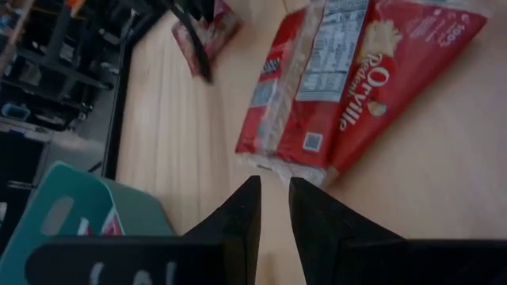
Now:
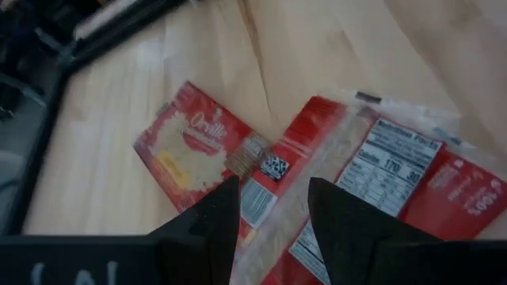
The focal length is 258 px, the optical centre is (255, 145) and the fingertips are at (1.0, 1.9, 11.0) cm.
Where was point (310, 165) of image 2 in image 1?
[294, 51]
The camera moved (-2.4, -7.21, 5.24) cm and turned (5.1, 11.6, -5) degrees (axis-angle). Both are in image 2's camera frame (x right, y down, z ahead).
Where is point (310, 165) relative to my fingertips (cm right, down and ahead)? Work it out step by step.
Same point in image 1: (294, 51)
Lens distortion: small
With the camera's turn undone = (294, 51) rotated by (-5.1, -11.6, 5) degrees = (248, 79)
Disparity in y = 79 - 165 = -86 px
Pixels from centre = 79 - 145 = -66 px
Depth = (focal length * move down - pixels from centre * move ahead) / disparity = (258 * (-7.21) - (-66) * 5.24) / (-86) = (-1860.18 - (-345.84)) / (-86) = -1514.34 / (-86) = 17.6 cm
Right of the camera = (x - centre x) * depth / focal length = (310 - 255) * 17.6 / 258 = 3.8 cm
Down from the camera = (y - centre y) * depth / focal length = (165 - 145) * 17.6 / 258 = 1.4 cm
From the fingertips = (right, down, depth) - fingertips = (3.8, 1.4, 17.6) - (1.0, 1.9, 11.0) = (2.8, -0.5, 6.6) cm
Would closing now pinch that exact spot? no
